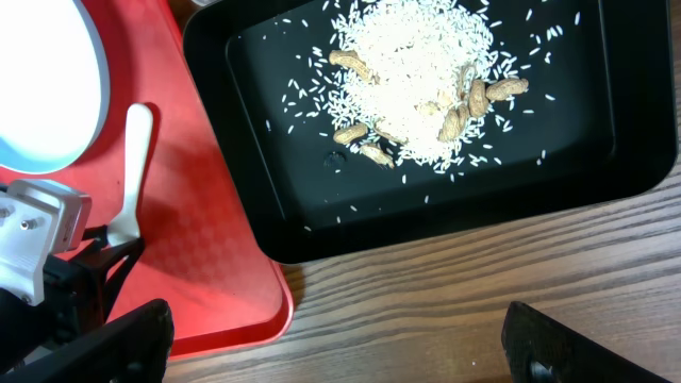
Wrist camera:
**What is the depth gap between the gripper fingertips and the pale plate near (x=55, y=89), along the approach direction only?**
235 millimeters

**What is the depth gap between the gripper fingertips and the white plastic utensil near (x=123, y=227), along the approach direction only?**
204 millimeters

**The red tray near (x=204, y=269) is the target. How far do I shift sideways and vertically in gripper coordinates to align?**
left: 126 millimeters / down: 132 millimeters

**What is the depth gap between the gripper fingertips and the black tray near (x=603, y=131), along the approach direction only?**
154 millimeters

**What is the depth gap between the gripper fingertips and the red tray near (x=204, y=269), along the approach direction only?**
192 millimeters

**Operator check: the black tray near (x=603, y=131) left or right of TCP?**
right

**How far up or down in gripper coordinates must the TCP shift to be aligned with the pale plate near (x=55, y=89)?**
up: 27 millimeters

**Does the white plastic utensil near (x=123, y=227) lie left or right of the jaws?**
left

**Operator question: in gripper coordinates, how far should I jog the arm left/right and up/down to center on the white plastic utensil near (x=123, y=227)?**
left: 201 millimeters / down: 93 millimeters

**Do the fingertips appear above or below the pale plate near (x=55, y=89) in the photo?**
below

